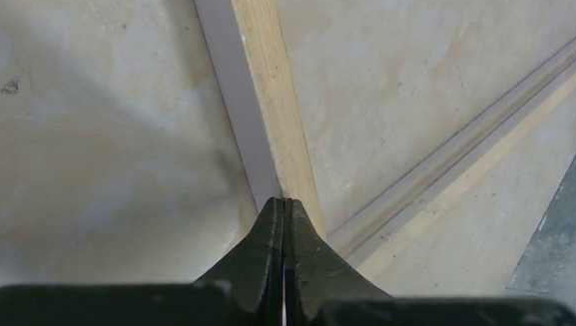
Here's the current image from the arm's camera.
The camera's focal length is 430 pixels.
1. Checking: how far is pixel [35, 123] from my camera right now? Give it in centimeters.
11.1 centimeters
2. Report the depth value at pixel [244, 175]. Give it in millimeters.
160 millimeters
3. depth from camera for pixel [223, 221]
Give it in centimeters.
16.0 centimeters
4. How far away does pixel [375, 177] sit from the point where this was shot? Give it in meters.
0.214 meters
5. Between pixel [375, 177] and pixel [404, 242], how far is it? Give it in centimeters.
4.2 centimeters
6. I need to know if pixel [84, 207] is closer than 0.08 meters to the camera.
No
